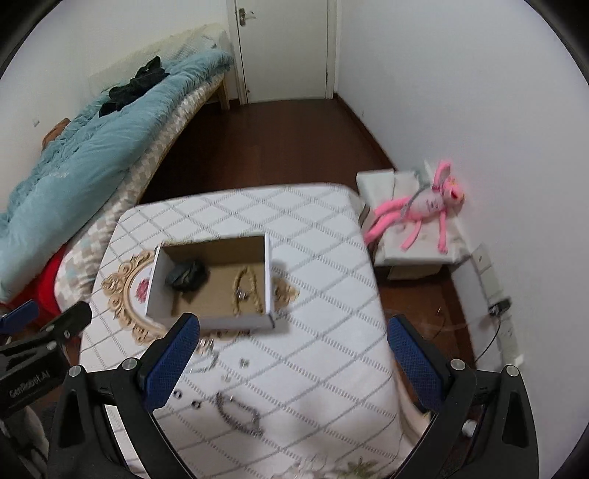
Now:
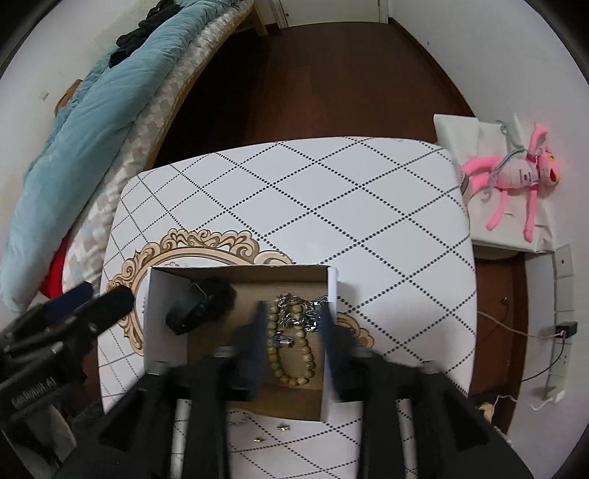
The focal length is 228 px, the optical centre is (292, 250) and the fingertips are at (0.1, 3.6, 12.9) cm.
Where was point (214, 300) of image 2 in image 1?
[196, 273]
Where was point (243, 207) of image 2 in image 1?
[215, 227]
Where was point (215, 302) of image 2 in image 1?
[196, 276]
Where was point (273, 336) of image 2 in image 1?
[235, 293]
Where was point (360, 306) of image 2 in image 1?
[287, 273]
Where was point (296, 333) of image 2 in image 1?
[249, 289]
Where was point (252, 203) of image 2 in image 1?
[221, 225]
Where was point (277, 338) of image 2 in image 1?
[237, 294]
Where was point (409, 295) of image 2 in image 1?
[320, 265]
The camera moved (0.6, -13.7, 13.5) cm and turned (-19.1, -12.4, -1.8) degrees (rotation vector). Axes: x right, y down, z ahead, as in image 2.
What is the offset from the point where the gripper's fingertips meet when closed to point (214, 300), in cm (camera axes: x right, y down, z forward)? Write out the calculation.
In image 1: (196, 273)
Lens distortion: small
Corrected for the turn = (196, 273) rotated by (19.1, 12.4, 1.8) degrees = (249, 194)
Disparity in y = 194 - 300 = -106 px
Pixels from centre = 194 - 250 = -56 px
Depth = (focal length × move down - pixels from centre × move ahead) / disparity = (228 × (-13.7) - (-56) × 13.5) / (-106) = (-3123.6 - (-756)) / (-106) = -2367.6 / (-106) = 22.3 cm
Right of the camera ≈ -8.2 cm
Down from the camera ≈ 5.2 cm
Offset = (right, down, depth) - fingertips = (-8.2, 5.2, 22.3) - (0.1, 3.6, 12.9) = (-8.3, 1.6, 9.4) cm
Between the fingers? no
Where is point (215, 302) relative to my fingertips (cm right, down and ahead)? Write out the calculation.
In image 1: (196, 276)
Lens distortion: small
Corrected for the turn = (196, 276) rotated by (19.1, 12.4, 1.8) degrees = (250, 197)
Disparity in y = 197 - 302 = -105 px
Pixels from centre = 197 - 250 = -53 px
Depth = (focal length × move down - pixels from centre × move ahead) / disparity = (228 × (-13.7) - (-53) × 13.5) / (-105) = (-3123.6 - (-715.5)) / (-105) = -2408.1 / (-105) = 22.9 cm
Right of the camera ≈ -8.3 cm
Down from the camera ≈ 5.6 cm
Offset = (right, down, depth) - fingertips = (-8.3, 5.6, 22.9) - (0.1, 3.6, 12.9) = (-8.4, 2.0, 10.0) cm
Between the fingers? no
